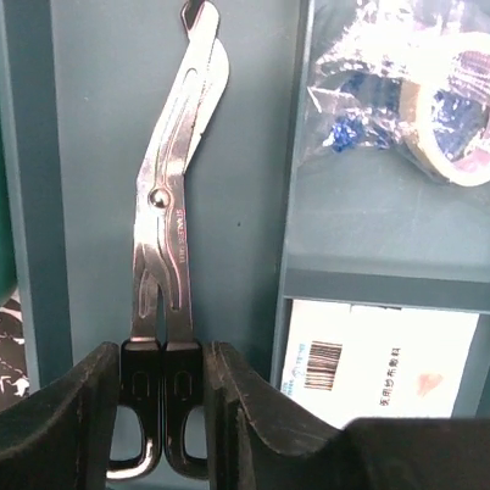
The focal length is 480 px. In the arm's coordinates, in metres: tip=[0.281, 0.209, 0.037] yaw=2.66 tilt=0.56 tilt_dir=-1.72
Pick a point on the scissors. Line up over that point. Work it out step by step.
Scissors: pixel (160, 372)
Where the gripper would land: (163, 347)
Gap right in the image ≈ -0.001 m
Gap up in the image ≈ -0.009 m
Image right, in the arm's axes = (cos(yaw), sin(yaw)) = (cos(2.66), sin(2.66)) = (-0.886, 0.463)
Image up, in the arm's axes = (-sin(yaw), cos(yaw)) = (-0.463, -0.886)
Move = gap right × image right + gap up × image up = -0.001 × (-0.886, 0.463) + (-0.009) × (-0.463, -0.886) = (0.005, 0.008) m
New position = tip + move = (0.281, 0.209) + (0.005, 0.008) = (0.286, 0.217) m
Distance to move = √(0.005² + 0.008²) = 0.009 m
Lined up to begin with (within 0.02 m)? 0.009 < 0.02, so yes
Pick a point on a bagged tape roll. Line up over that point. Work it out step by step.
Bagged tape roll: pixel (480, 67)
Where the gripper would land: (163, 347)
Gap right in the image ≈ 0.077 m
Gap up in the image ≈ 0.081 m
Image right, in the arm's axes = (cos(yaw), sin(yaw)) = (cos(2.66), sin(2.66)) = (-0.886, 0.463)
Image up, in the arm's axes = (-sin(yaw), cos(yaw)) = (-0.463, -0.886)
Move = gap right × image right + gap up × image up = 0.077 × (-0.886, 0.463) + 0.081 × (-0.463, -0.886) = (-0.106, -0.036) m
New position = tip + move = (0.281, 0.209) + (-0.106, -0.036) = (0.175, 0.173) m
Distance to move = √((-0.106)² + (-0.036)²) = 0.112 m
Lined up to begin with (within 0.02 m)? 0.112 ≥ 0.02, so no
